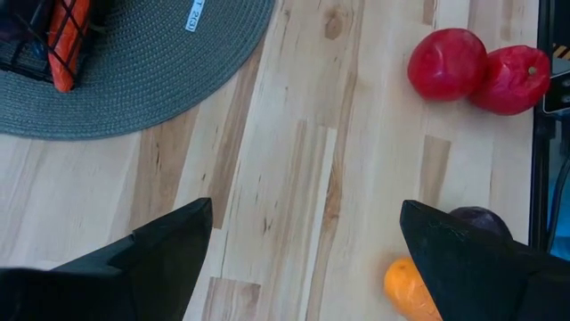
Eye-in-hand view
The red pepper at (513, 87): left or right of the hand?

right

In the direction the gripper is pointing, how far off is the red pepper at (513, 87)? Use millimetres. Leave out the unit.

174

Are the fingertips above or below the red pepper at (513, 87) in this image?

below

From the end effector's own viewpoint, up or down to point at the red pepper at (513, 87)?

up

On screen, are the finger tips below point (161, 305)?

no

